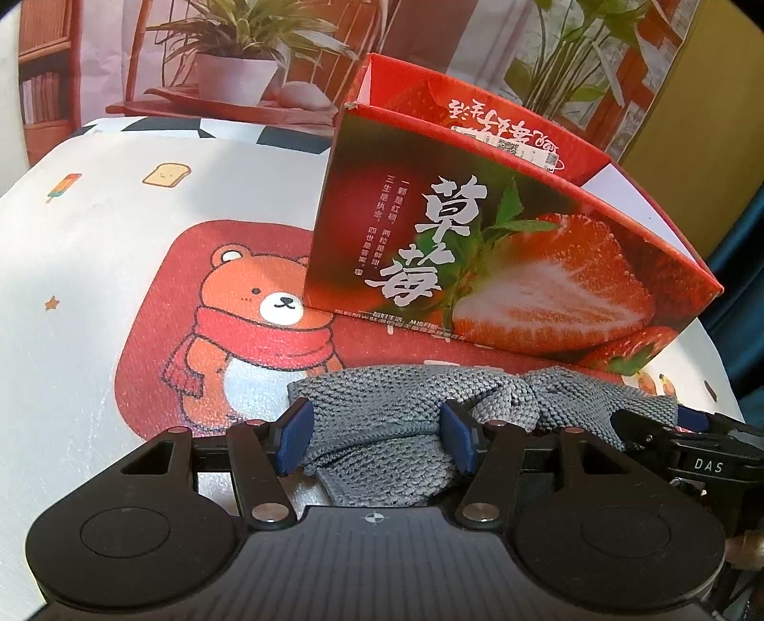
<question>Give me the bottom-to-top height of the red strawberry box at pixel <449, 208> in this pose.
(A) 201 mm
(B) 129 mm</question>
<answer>(B)</answer>
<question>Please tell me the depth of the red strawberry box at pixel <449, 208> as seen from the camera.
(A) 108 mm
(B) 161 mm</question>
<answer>(B)</answer>
